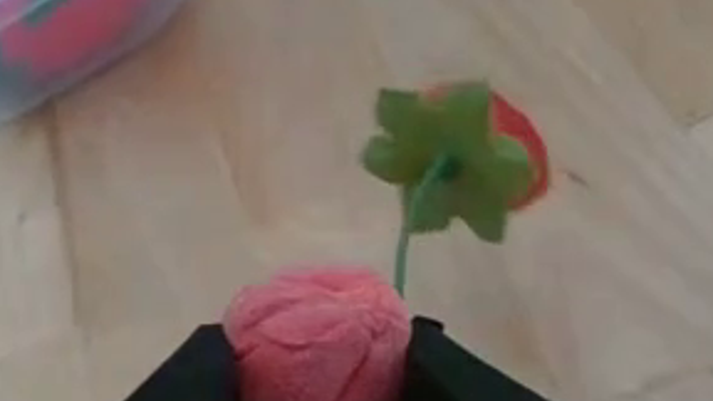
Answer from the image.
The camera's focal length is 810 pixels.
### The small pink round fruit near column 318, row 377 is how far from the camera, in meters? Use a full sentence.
In this image, the depth of the small pink round fruit near column 318, row 377 is roughly 0.09 meters.

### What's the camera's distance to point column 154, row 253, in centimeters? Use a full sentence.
The estimated depth of point column 154, row 253 from the camera is 19 centimeters.

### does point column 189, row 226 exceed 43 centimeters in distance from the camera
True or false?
false

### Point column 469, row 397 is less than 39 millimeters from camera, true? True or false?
false

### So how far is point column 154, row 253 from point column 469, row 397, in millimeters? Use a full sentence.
As the crow flies, point column 154, row 253 to point column 469, row 397 is 128 millimeters.

